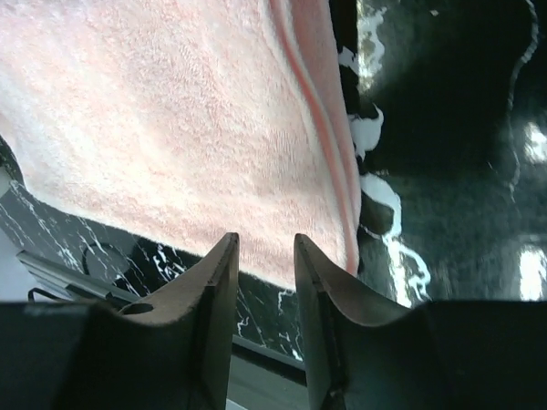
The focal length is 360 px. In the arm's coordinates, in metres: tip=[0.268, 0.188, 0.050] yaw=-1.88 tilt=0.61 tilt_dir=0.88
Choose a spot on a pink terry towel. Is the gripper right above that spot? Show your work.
Pink terry towel: pixel (166, 107)
Where the gripper would land: (300, 203)
Gap right in the image: about -0.076 m
Gap up in the image: about 0.034 m
Image right, in the arm's axes = (cos(yaw), sin(yaw)) = (cos(-1.88), sin(-1.88)) = (-0.304, -0.953)
Image up, in the arm's axes = (-sin(yaw), cos(yaw)) = (0.953, -0.304)
Move = gap right * image right + gap up * image up = -0.076 * (-0.304, -0.953) + 0.034 * (0.953, -0.304) = (0.056, 0.062) m
New position = tip + move = (0.268, 0.188) + (0.056, 0.062) = (0.324, 0.250) m
Distance to move = sqrt(0.056^2 + 0.062^2) = 0.084 m
Lined up (within 0.02 m)? 0.084 >= 0.02, so no
